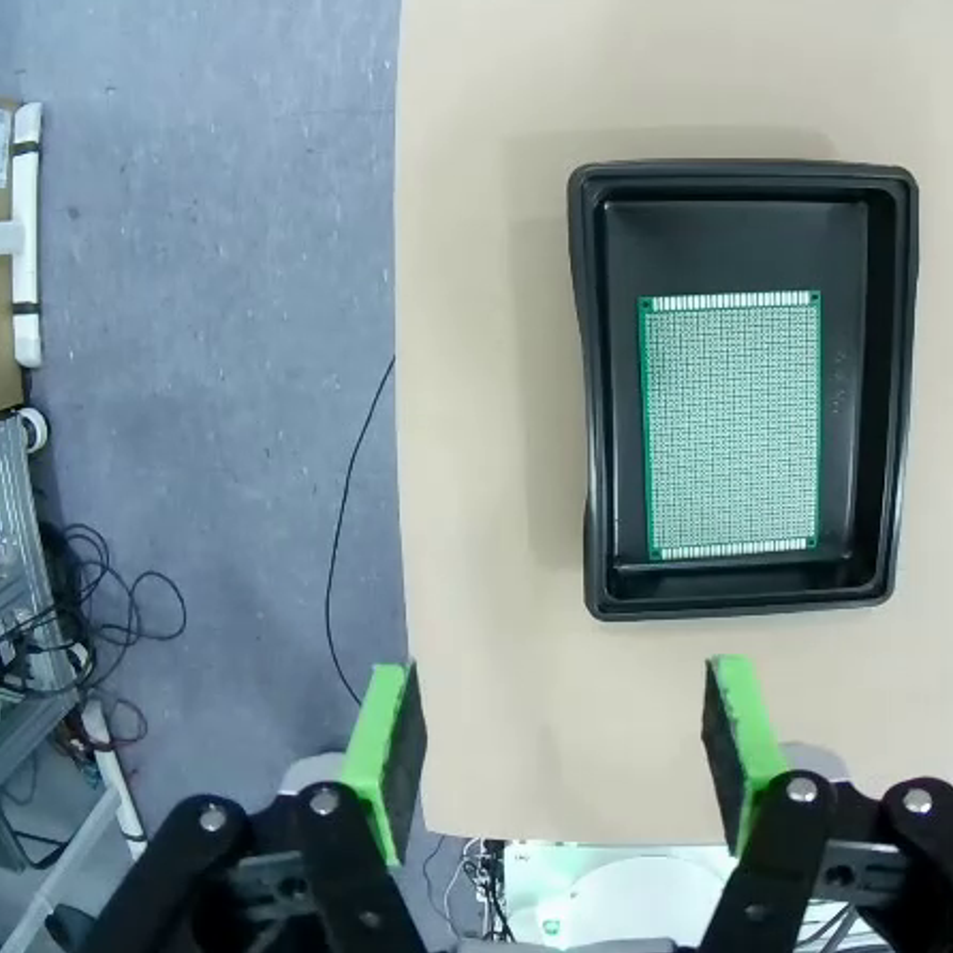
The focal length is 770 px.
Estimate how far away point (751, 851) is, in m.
0.089
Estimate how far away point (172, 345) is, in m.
1.209
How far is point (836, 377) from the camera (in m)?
0.323
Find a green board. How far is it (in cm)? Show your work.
Position in the image: (727, 362)
Opposite edges: (728, 295), (739, 554)
Apparent size = √((739 - 728)² + (554 - 295)²) = 259 px
True size ≈ 11.7 cm
Distance = focal length · true size / apparent size = 770 · 11.7 / 259 = 34.8 cm
